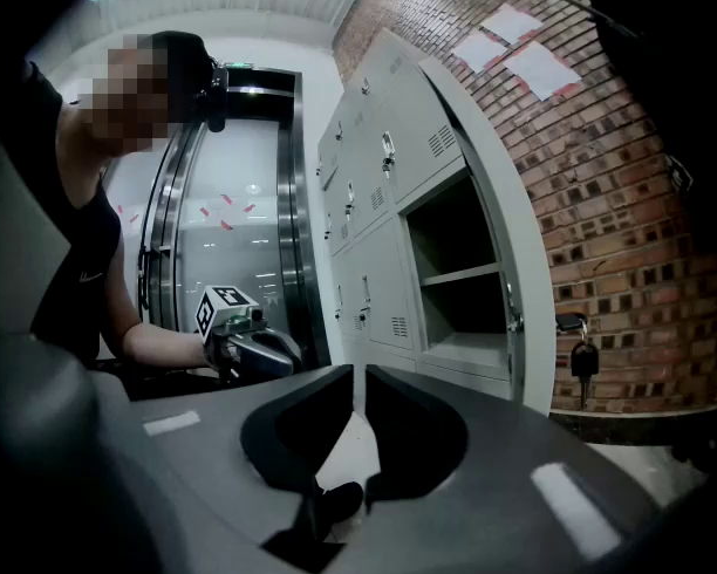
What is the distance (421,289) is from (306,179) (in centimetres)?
102.0

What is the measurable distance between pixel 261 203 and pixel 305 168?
1.261ft

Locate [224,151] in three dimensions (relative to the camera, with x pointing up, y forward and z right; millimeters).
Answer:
(1069, 994, -1068)

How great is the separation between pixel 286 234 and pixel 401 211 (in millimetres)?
887

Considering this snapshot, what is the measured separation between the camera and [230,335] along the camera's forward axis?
214 mm

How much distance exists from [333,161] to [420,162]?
2.146 feet

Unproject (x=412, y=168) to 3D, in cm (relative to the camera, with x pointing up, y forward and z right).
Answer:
(32.7, 41.9, 14.9)

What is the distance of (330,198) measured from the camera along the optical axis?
0.931 metres

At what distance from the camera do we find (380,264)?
60.9cm

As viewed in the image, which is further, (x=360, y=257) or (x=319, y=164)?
(x=319, y=164)

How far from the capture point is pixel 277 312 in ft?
3.409

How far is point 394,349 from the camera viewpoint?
580 mm

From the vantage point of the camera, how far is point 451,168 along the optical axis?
1.057 ft

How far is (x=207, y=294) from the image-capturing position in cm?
22.2

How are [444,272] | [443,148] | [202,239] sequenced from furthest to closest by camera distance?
[202,239]
[444,272]
[443,148]

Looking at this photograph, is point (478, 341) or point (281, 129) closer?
point (478, 341)

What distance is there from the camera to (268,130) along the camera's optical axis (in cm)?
115.1

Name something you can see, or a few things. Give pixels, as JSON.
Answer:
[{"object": "red brick wall", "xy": [643, 223]}]
